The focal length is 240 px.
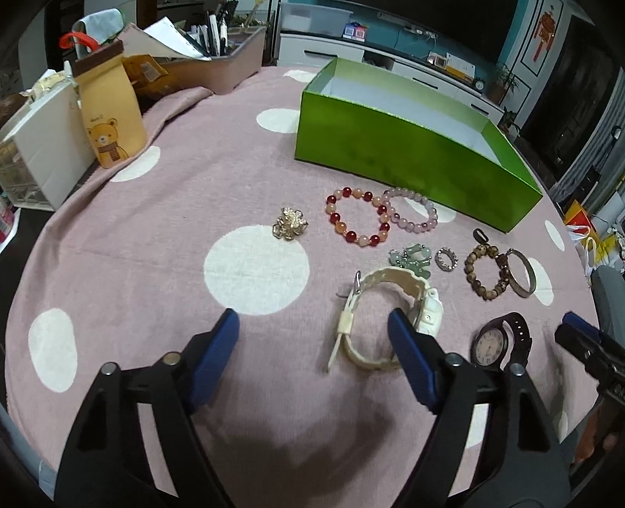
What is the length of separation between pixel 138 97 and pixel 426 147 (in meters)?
0.400

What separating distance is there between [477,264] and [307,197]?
0.176 meters

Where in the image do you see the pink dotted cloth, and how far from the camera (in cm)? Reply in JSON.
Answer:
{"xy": [156, 218], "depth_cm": 16.6}

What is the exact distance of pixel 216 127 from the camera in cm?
24.7

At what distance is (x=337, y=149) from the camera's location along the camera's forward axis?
0.209 m

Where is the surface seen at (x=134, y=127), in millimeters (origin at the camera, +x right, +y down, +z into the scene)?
(-201, -134, 189)

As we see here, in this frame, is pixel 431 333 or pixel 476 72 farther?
pixel 476 72

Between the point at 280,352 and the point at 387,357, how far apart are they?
0.225ft

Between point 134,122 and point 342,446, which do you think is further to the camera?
point 134,122

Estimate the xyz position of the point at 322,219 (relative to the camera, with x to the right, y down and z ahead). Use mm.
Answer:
(8, -23, 192)

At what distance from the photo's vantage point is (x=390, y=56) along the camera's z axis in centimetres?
128.4

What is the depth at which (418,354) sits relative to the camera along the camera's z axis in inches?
3.12

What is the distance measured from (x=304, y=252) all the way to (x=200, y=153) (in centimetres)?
15.5

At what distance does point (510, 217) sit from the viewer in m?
0.208

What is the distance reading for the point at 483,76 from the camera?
1384 millimetres

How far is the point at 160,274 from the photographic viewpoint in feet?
0.470

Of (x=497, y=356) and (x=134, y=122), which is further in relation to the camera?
(x=134, y=122)

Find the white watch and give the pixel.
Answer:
(385, 312)

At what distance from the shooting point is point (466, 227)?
0.720 feet
